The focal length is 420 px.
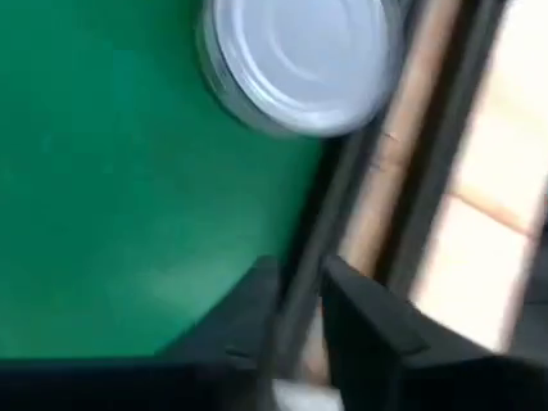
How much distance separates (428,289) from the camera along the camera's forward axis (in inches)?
9.90

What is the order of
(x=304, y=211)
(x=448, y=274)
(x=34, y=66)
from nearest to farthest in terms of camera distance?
(x=34, y=66)
(x=304, y=211)
(x=448, y=274)

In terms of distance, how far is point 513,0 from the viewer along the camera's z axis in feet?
0.869

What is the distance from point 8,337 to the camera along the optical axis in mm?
156

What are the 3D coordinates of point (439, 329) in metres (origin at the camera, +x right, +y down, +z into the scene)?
(0.026, 0.020, 0.067)

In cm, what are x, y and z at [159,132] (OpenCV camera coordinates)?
(-4.9, -3.1, 17.6)

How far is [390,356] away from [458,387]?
0.68 inches

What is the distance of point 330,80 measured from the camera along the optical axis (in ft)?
0.606

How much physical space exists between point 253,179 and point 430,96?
12.2 centimetres

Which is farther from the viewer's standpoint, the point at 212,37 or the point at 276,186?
the point at 276,186

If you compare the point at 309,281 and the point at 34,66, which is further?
the point at 309,281

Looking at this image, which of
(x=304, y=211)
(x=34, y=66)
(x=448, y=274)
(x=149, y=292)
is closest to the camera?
(x=34, y=66)

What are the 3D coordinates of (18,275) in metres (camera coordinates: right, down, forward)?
(-0.099, 0.027, 0.156)

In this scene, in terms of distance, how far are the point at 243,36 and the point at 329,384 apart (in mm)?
176

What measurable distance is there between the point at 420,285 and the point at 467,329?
0.216 ft

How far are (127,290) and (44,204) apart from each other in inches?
1.92

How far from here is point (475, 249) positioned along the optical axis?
0.276 meters

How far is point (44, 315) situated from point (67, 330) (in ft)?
0.036

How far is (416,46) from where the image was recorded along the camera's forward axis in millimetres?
233

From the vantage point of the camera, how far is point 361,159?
0.215 metres

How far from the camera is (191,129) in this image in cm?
18.3

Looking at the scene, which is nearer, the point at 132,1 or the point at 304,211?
the point at 132,1

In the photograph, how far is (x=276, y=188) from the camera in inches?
8.03
